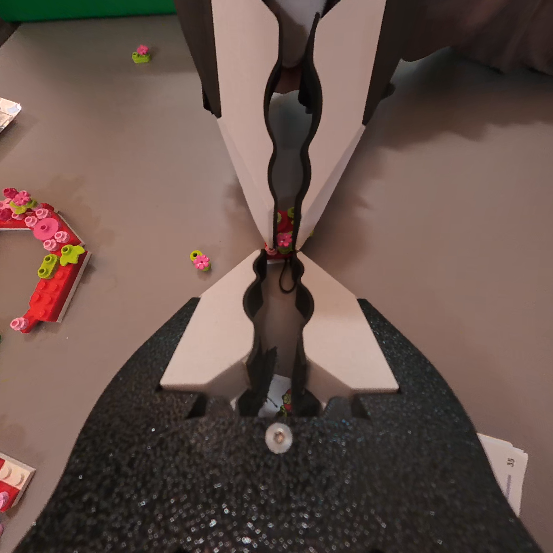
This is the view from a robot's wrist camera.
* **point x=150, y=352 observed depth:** 7.2 cm
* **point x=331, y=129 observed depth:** 10.1 cm
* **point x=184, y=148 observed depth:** 18.3 cm
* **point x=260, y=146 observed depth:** 10.2 cm
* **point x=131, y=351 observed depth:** 14.1 cm
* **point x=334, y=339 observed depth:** 7.7 cm
